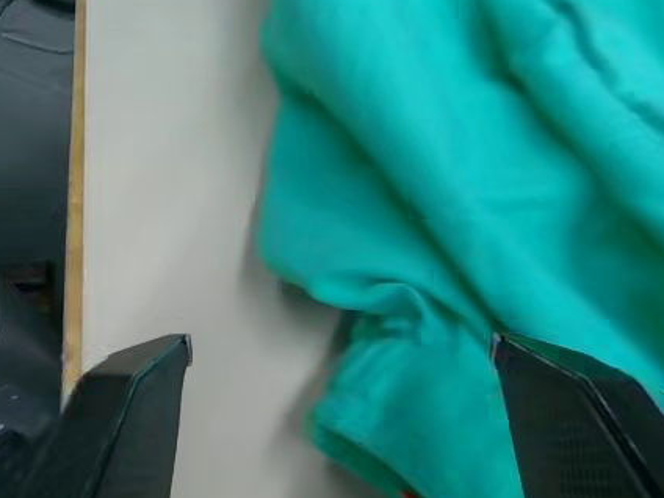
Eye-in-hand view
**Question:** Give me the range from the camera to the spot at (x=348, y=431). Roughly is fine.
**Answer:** 0.14 metres

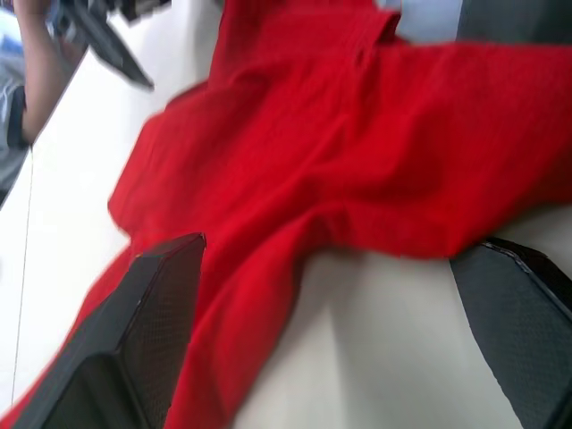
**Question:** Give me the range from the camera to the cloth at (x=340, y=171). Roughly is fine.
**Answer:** 0.11 metres

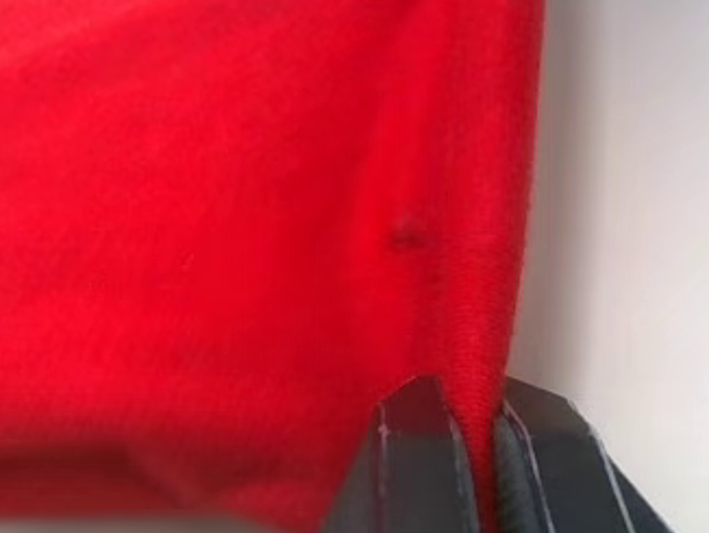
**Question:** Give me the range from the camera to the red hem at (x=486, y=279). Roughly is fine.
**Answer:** 0.10 metres

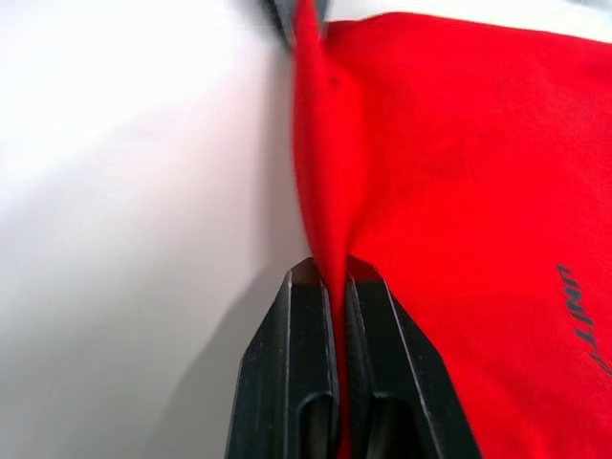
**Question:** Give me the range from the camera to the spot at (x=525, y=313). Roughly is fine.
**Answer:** 0.10 metres

